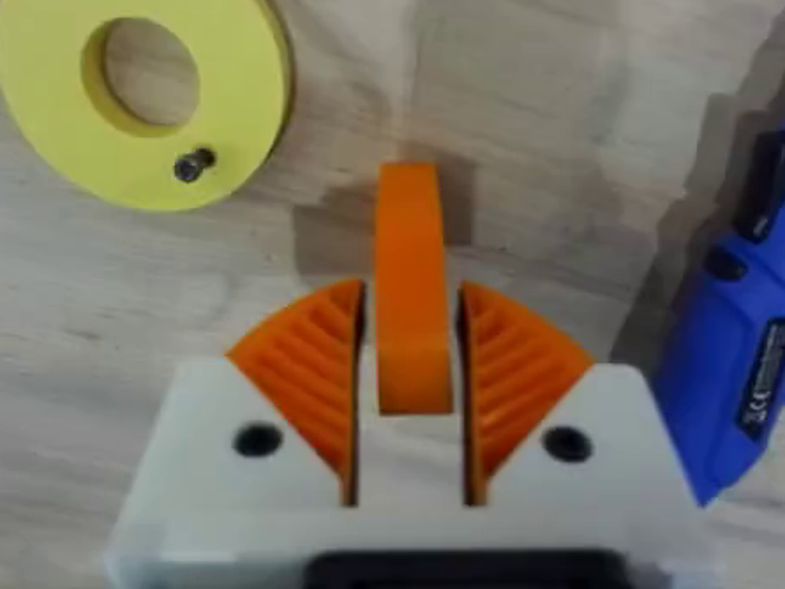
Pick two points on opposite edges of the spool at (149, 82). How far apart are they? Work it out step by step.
Real span ~ 9.1 cm
Opposite edges: (0, 82), (290, 82)
Span in pixels = 290 - 0 = 290 px
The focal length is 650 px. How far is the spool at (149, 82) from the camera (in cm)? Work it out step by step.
Distance from the camera = focal length * real span / span in pixels = 650 * 9.1 / 290 = 20.4 cm
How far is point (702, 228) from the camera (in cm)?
24.4
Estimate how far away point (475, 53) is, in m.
0.21
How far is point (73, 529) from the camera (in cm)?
31.6
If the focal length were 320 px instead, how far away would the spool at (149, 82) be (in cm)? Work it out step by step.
Distance from the camera = focal length * real span / span in pixels = 320 * 9.1 / 290 = 10.0 cm
